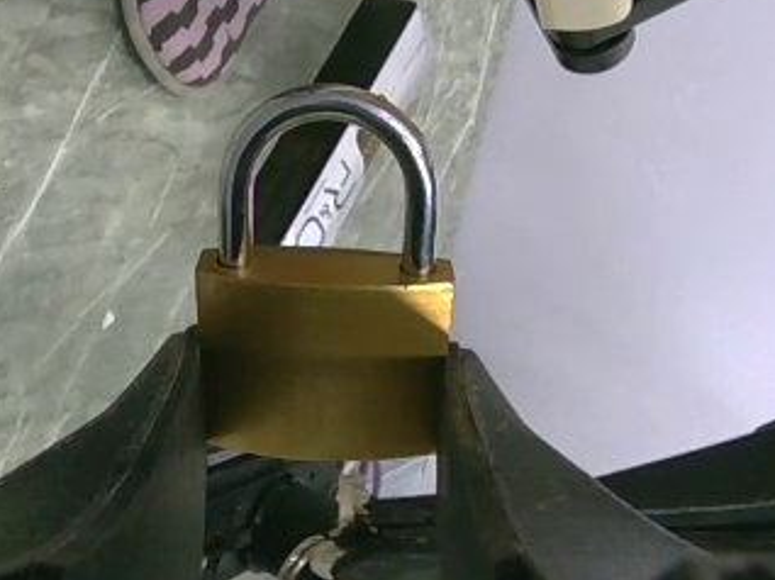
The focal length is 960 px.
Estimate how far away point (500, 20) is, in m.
0.794
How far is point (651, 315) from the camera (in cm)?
80.8
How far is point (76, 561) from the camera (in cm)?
7.0
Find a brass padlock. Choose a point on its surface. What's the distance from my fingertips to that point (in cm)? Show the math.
Where the fingertips would meet: at (336, 356), depth ≈ 14.9 cm
Brass padlock: at (325, 339), depth ≈ 13.6 cm
Forward = object depth - fingertip depth = 13.6 - 14.9 = -1.3 cm
Right of the fingertips ≈ -0.1 cm
Down from the fingertips ≈ -0.4 cm
Straight-line distance = √(forward² + right² + down²) = √((-1.3)² + (-0.1)² + (-0.4)²) = 1.4 cm
